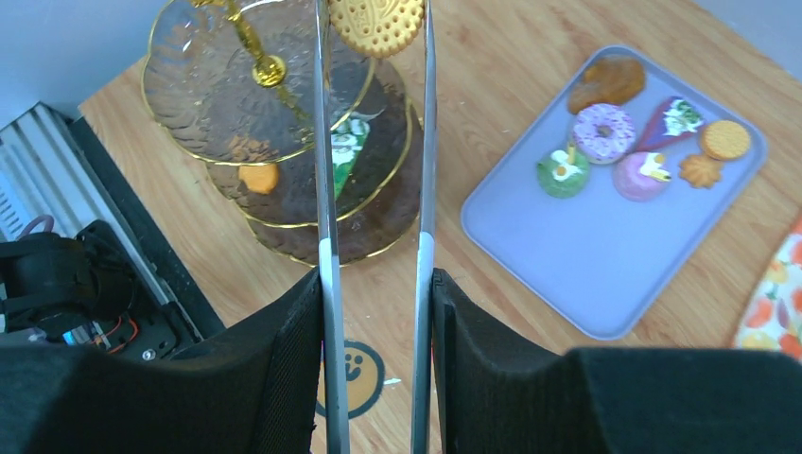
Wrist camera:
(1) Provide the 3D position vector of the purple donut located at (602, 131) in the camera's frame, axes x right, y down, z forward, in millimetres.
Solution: (231, -104, 453)
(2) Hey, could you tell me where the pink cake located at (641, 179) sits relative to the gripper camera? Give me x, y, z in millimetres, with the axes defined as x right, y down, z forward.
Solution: (265, -49, 437)
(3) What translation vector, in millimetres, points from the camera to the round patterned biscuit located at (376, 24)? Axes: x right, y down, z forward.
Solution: (-10, -100, 202)
